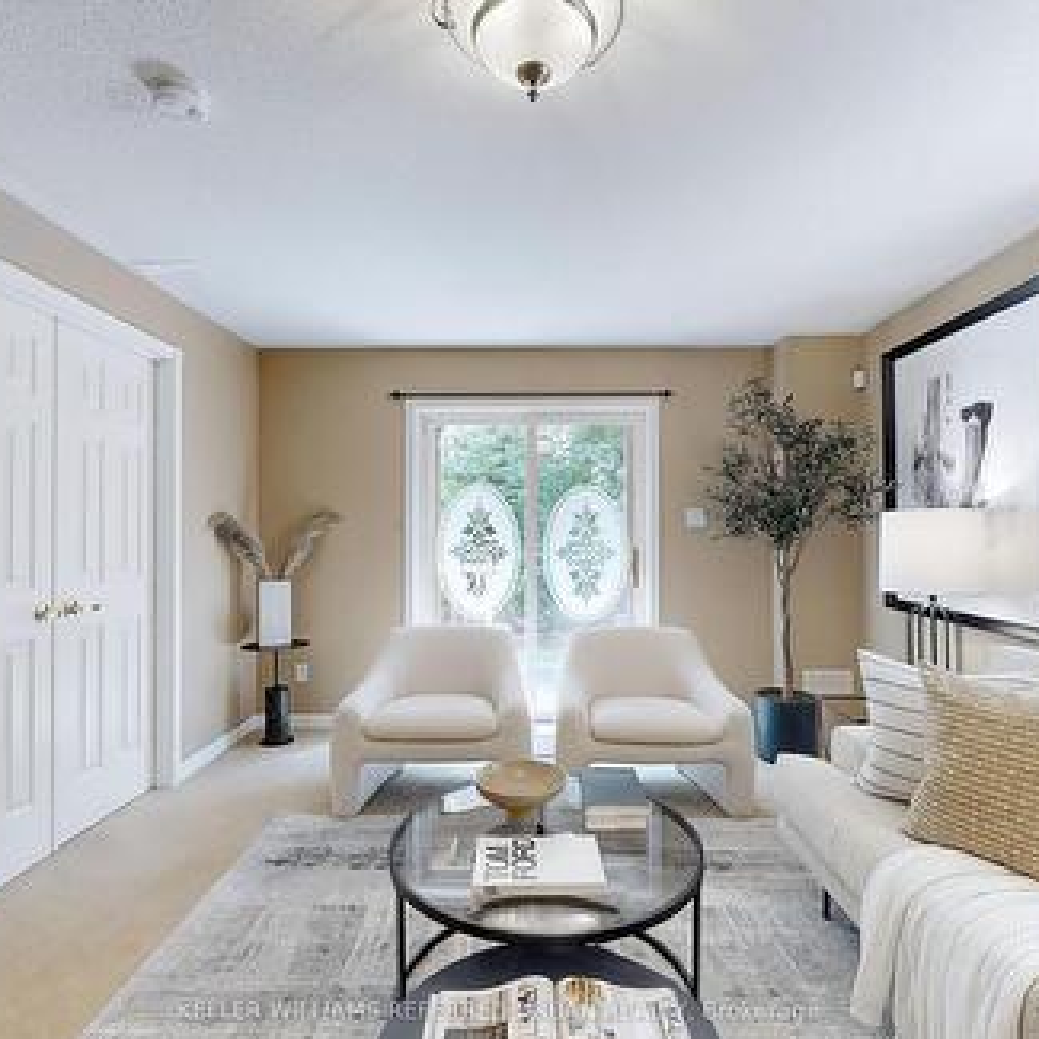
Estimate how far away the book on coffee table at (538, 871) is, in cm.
184.0
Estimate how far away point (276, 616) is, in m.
4.562
